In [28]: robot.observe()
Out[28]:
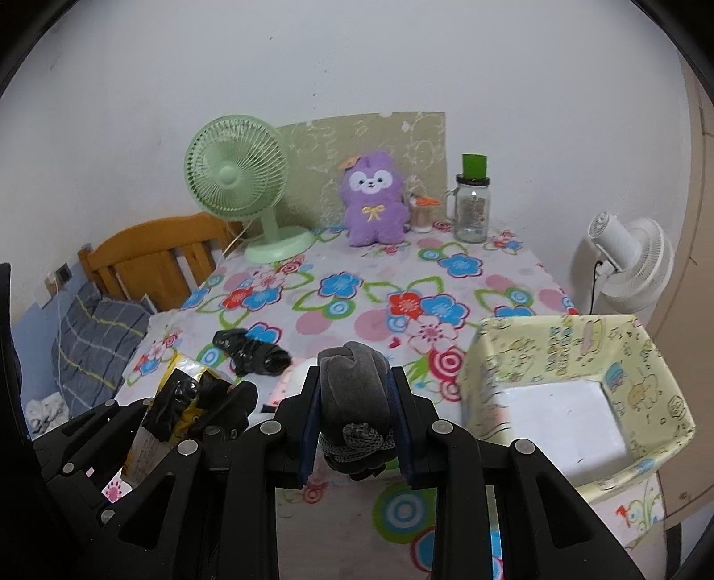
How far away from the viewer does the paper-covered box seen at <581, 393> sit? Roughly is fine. 0.21 m
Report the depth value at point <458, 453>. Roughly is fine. 0.06 m
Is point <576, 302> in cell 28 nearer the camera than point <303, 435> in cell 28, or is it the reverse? point <303, 435> in cell 28
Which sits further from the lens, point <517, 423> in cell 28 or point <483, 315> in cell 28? point <483, 315> in cell 28
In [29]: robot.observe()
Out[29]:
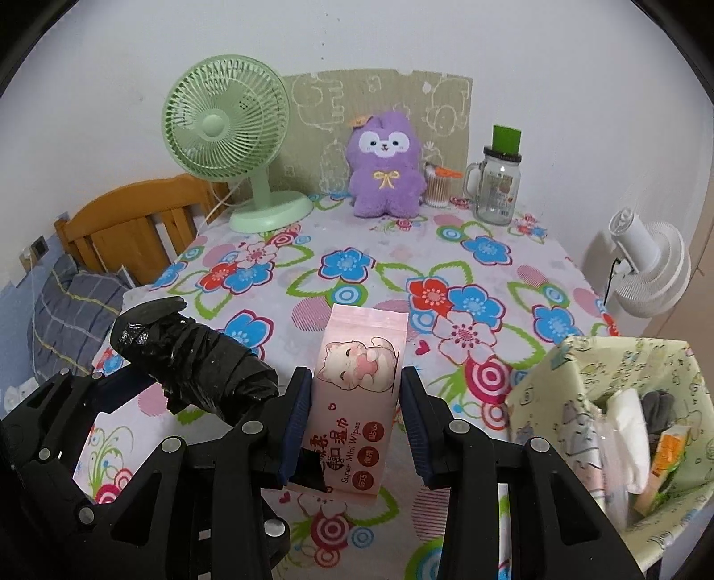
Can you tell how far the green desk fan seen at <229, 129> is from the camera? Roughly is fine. 0.30 m
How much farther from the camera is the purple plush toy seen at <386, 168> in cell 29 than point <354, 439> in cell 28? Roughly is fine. 0.33 m
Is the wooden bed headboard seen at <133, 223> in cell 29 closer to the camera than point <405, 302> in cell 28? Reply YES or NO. NO
